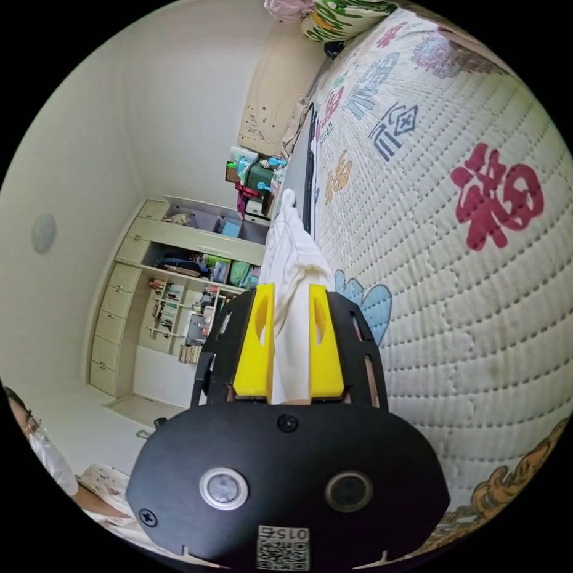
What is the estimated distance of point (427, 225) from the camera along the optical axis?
0.12 metres

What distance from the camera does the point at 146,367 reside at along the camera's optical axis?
2.85m

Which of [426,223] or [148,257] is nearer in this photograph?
[426,223]

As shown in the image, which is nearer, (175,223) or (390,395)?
(390,395)

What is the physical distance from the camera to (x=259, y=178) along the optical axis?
2.30 m

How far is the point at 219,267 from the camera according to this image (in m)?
3.37

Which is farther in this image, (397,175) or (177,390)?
(177,390)

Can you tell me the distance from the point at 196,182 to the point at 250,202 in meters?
1.34

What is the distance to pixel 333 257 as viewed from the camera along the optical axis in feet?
0.91

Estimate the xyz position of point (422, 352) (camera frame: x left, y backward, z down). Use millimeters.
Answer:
(-103, -102, 49)

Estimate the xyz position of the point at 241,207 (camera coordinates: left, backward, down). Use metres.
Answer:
(0.763, -2.754, -1.347)

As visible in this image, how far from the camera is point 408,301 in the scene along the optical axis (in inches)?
5.04

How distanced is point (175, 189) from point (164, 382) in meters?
4.19

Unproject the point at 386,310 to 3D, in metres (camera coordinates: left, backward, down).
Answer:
(-0.097, -0.151, 0.023)

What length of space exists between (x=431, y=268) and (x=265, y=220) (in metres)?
3.10

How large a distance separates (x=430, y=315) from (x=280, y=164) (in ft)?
7.85

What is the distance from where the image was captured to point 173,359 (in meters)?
3.08

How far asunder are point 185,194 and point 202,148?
49.23 inches

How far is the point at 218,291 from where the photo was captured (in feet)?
10.42

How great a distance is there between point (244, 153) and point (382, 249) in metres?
2.98

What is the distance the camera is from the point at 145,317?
3.13 meters
